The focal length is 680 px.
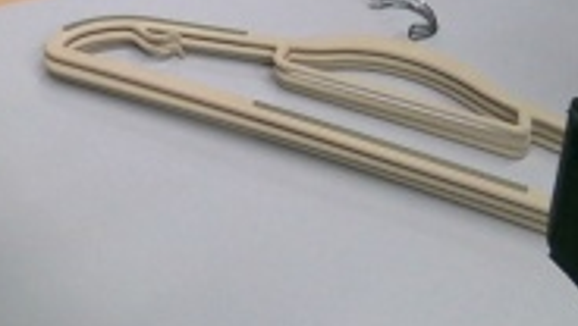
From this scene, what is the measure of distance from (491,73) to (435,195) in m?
0.144

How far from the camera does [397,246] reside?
1.162 ft

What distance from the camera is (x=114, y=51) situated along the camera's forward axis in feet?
1.409

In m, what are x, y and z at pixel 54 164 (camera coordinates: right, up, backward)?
(-0.122, -0.002, -0.344)

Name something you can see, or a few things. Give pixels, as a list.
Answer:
- hangers (406, 114)

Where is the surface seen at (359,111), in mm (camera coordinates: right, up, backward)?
(42, 32, -430)

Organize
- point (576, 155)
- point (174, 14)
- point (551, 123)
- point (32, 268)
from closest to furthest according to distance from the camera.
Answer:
point (576, 155)
point (32, 268)
point (551, 123)
point (174, 14)

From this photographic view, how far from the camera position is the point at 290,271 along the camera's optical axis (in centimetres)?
32.8

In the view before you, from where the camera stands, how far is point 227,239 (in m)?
0.333

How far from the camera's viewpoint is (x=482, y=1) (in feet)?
1.869

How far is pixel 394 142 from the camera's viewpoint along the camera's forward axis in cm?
41.6

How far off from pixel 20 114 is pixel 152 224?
10.7 cm

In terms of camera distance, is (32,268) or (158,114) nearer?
(32,268)

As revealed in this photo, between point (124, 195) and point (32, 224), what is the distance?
4.8 centimetres

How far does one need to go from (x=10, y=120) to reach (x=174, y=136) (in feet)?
0.302

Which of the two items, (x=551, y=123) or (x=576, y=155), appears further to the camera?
(x=551, y=123)

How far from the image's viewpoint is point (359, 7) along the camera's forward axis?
527mm

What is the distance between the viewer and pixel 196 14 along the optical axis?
478mm
